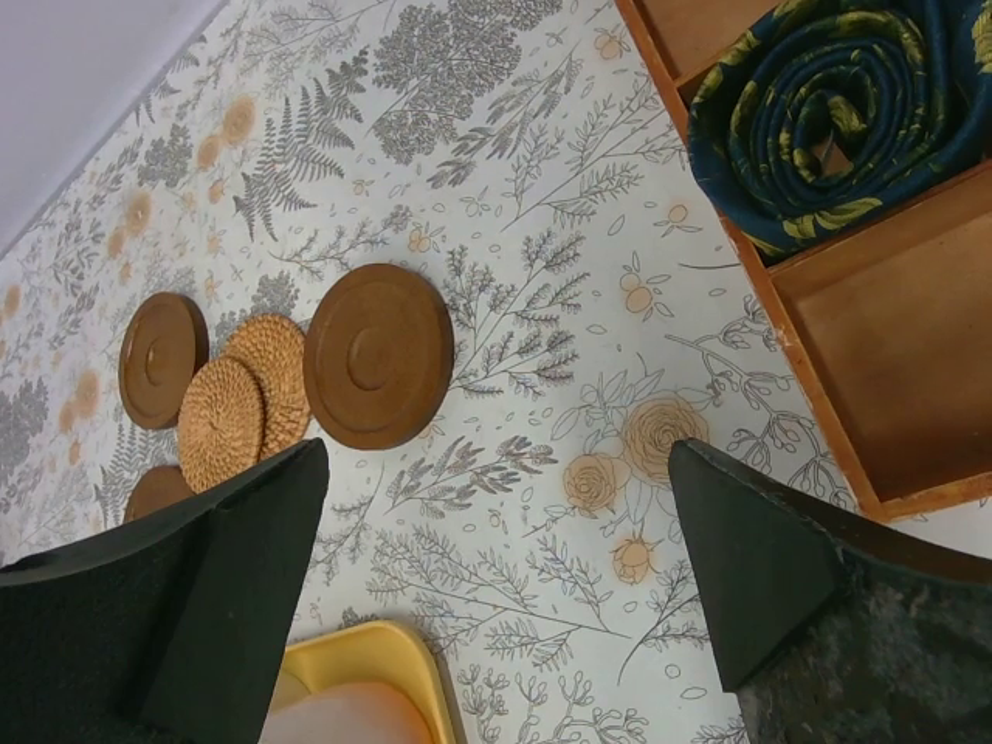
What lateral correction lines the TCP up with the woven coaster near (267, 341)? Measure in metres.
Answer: 0.159 to the left
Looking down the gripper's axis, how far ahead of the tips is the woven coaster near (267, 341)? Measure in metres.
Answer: 0.202
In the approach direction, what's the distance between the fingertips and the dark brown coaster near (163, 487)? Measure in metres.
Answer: 0.145
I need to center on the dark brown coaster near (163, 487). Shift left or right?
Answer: left
